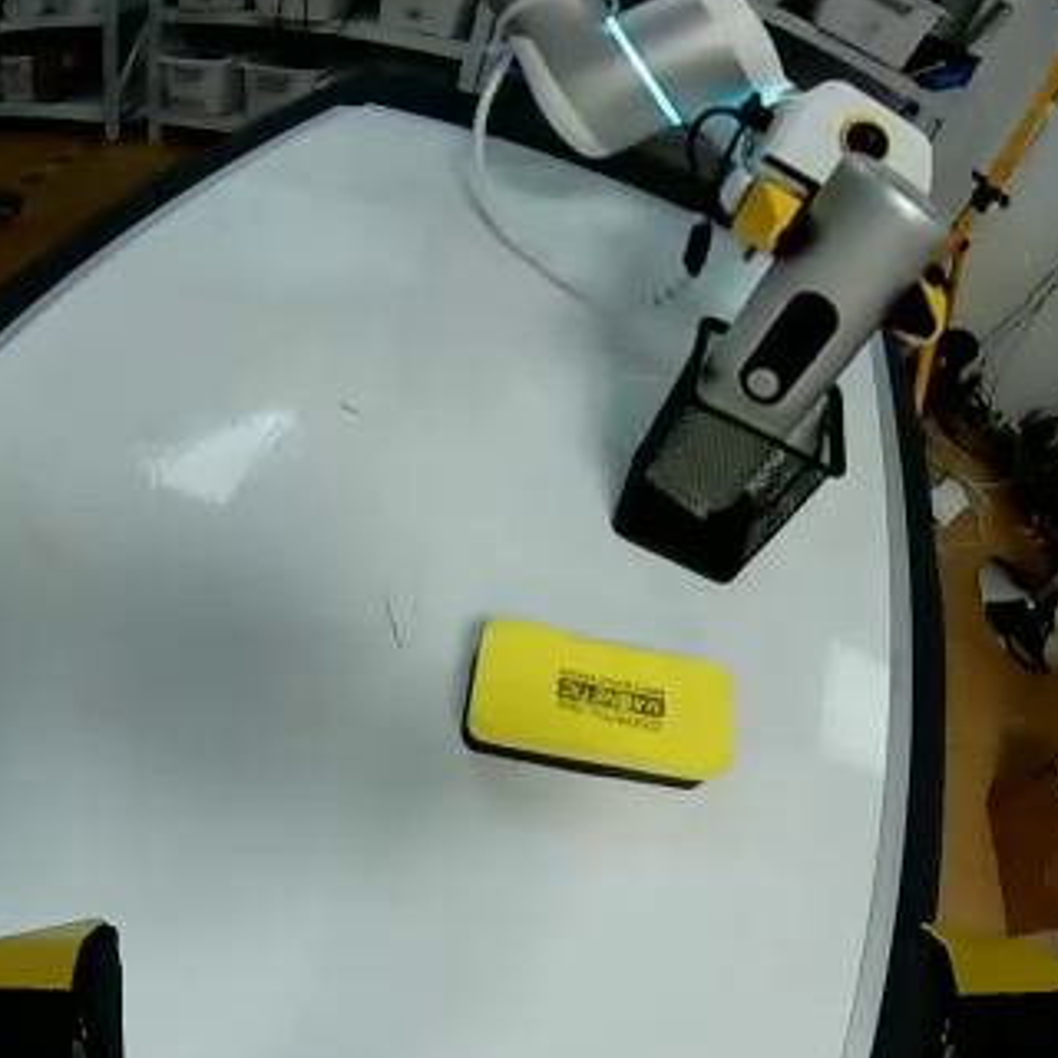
**Question:** How long is the eraser in actual size?
A. 34.2 centimetres
B. 10.9 centimetres
C. 6.2 centimetres
D. 19.3 centimetres
**Answer:** B. 10.9 centimetres

**Question:** please estimate depth for the eraser
A. 151.6 centimetres
B. 27.5 centimetres
C. 48.6 centimetres
D. 85.8 centimetres
**Answer:** B. 27.5 centimetres

